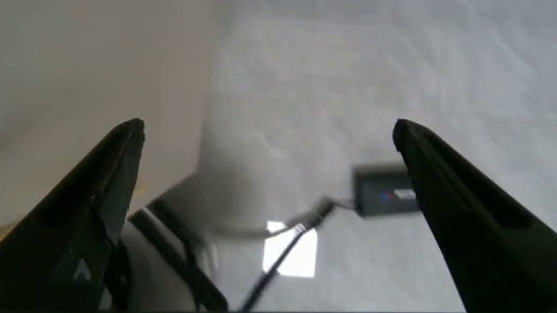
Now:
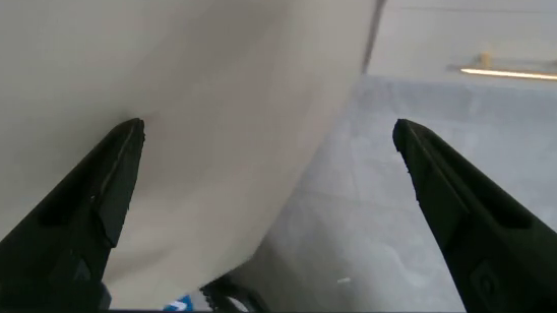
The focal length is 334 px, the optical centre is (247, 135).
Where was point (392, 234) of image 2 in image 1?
[259, 120]
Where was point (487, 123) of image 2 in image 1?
[332, 17]
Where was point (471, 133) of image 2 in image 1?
[319, 27]
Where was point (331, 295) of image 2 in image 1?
[213, 177]
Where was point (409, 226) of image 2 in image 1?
[271, 111]
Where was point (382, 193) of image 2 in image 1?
[249, 86]
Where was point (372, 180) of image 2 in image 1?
[240, 76]
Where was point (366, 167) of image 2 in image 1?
[234, 65]
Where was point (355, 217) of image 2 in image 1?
[227, 110]
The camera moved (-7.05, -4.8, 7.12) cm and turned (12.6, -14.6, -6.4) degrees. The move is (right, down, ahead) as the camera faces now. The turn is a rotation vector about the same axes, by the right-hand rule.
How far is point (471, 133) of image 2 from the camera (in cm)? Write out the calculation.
In image 1: (319, 27)
Lens distortion: small
Corrected for the turn = (319, 27) rotated by (-12.6, 14.6, 6.4) degrees = (418, 112)
Disparity in x = 418 - 471 = -53 px
Pixels from centre = 418 - 247 = 171 px
Depth = (focal length * move right - pixels from centre * move ahead) / disparity = (334 * (-7.05) - 171 * 7.12) / (-53) = (-2354.7 - 1217.52) / (-53) = -3572.22 / (-53) = 67.4 cm
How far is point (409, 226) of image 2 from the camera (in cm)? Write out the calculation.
In image 1: (271, 111)
Lens distortion: small
Corrected for the turn = (271, 111) rotated by (-12.6, 14.6, 6.4) degrees = (359, 194)
Disparity in x = 359 - 409 = -50 px
Pixels from centre = 359 - 247 = 112 px
Depth = (focal length * move right - pixels from centre * move ahead) / disparity = (334 * (-7.05) - 112 * 7.12) / (-50) = (-2354.7 - 797.44) / (-50) = -3152.14 / (-50) = 63.0 cm
